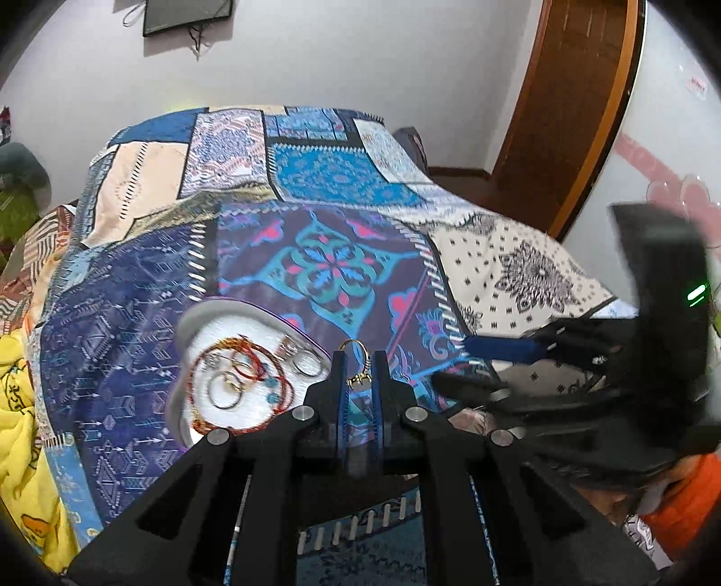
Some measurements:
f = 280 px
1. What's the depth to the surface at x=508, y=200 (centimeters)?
184.0 cm
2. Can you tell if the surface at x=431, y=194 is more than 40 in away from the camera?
no
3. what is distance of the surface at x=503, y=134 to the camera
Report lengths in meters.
1.692 m
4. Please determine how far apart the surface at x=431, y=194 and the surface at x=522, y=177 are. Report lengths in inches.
65.8 in
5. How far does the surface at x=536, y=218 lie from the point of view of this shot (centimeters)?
163.7 cm
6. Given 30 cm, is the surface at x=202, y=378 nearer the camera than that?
yes
